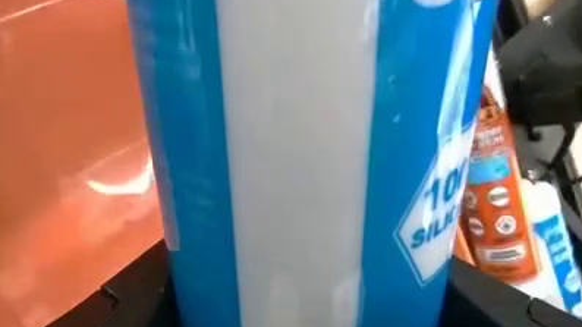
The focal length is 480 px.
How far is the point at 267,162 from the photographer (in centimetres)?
6.0

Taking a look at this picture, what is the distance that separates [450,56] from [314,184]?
0.023 meters

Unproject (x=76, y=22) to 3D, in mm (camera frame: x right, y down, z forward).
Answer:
(-109, -71, 238)

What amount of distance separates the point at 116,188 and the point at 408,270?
0.206 m

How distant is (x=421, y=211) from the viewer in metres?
0.067

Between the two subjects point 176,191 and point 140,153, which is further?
point 140,153

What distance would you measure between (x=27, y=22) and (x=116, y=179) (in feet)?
0.287

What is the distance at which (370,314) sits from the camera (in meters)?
0.071

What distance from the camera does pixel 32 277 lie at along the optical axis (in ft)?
0.727

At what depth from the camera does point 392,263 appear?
68 millimetres

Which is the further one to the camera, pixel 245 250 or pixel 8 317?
pixel 8 317

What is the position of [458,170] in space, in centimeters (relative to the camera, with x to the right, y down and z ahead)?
(2.4, 0.1, 6.9)

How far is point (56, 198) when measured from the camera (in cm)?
23.1

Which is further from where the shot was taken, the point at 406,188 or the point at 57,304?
the point at 57,304

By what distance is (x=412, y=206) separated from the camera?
2.61 inches

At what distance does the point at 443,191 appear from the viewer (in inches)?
2.69

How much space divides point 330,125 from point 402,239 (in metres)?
0.021

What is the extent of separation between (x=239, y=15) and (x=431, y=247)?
0.141 ft

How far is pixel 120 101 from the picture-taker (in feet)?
0.815

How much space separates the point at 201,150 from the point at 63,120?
201mm

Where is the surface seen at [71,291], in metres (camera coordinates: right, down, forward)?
(-0.109, 0.063, 0.228)
